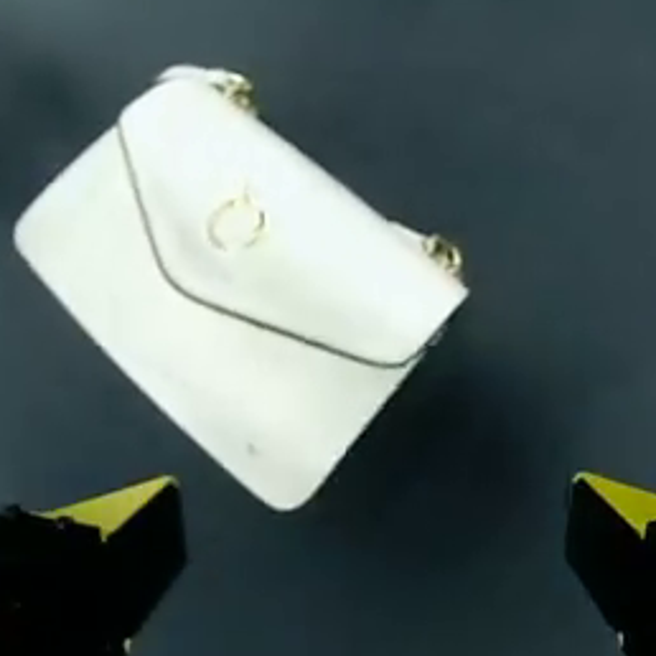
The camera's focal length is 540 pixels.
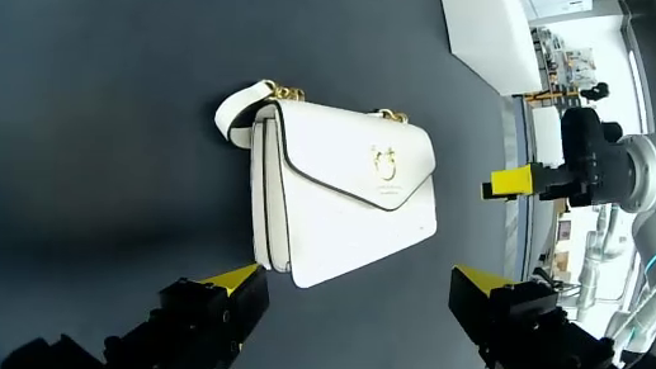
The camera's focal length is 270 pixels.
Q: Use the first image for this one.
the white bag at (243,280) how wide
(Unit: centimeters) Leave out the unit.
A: 13.0
